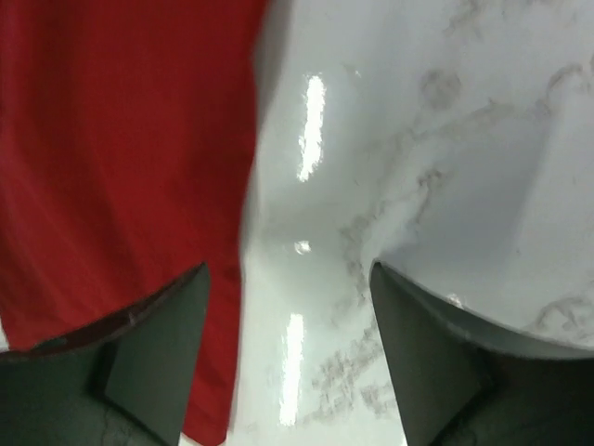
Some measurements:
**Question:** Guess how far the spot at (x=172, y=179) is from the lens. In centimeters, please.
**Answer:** The depth is 16.5 cm.

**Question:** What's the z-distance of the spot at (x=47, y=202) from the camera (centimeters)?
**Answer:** Roughly 18.7 cm from the viewpoint.

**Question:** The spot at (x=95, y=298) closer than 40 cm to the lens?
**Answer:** yes

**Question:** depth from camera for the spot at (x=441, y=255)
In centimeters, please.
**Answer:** 13.9 cm from the camera.

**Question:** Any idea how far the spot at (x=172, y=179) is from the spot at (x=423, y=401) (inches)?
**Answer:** Straight line: 5.2 in.

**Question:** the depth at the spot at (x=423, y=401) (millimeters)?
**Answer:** About 94 mm from the camera.

